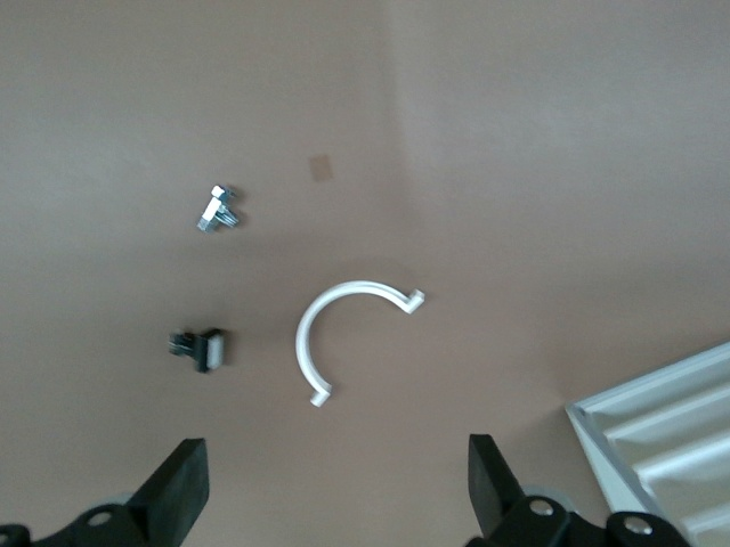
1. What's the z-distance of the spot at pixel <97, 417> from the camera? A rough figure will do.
About 60 cm.
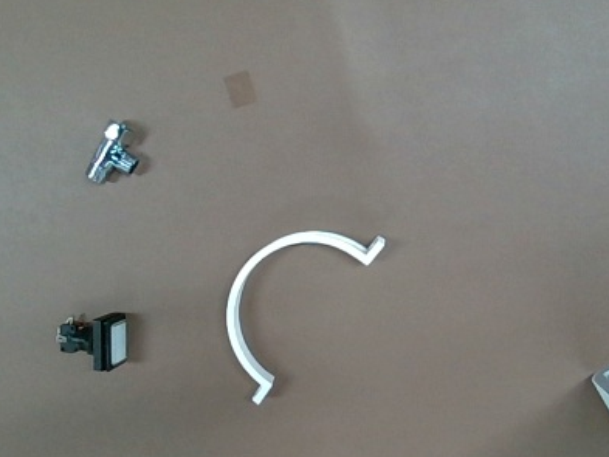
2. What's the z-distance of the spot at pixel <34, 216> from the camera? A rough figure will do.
About 59 cm.
